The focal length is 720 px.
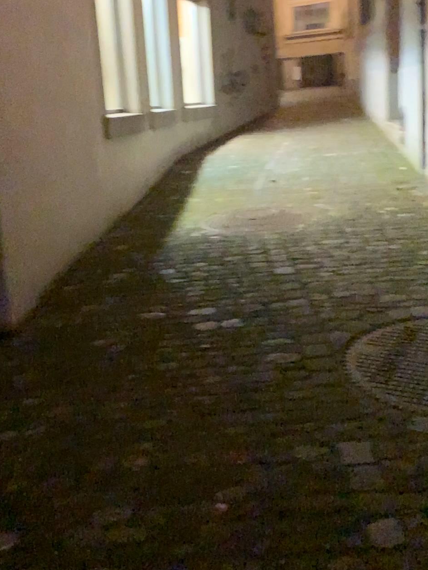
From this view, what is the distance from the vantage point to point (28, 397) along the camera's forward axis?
8.41ft

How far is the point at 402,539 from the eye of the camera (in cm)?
173

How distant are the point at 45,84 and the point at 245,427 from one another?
2.22 meters

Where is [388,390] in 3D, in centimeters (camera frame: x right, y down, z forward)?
(56, 34, 239)

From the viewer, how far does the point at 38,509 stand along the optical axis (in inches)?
76.9

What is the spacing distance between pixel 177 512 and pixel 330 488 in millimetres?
404

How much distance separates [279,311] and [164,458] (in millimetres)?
1069

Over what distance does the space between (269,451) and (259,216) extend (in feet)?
8.59

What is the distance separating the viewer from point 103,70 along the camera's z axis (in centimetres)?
467

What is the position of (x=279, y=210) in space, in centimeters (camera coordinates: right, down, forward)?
(43, -49, 469)

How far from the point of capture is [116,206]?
4.90m

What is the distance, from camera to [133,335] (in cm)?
297

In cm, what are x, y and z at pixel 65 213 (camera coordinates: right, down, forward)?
(-81, -39, 389)

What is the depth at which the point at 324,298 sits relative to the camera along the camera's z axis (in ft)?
10.3

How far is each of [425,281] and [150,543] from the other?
1.92 meters

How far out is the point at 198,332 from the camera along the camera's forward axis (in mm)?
2924

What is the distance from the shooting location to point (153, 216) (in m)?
4.83
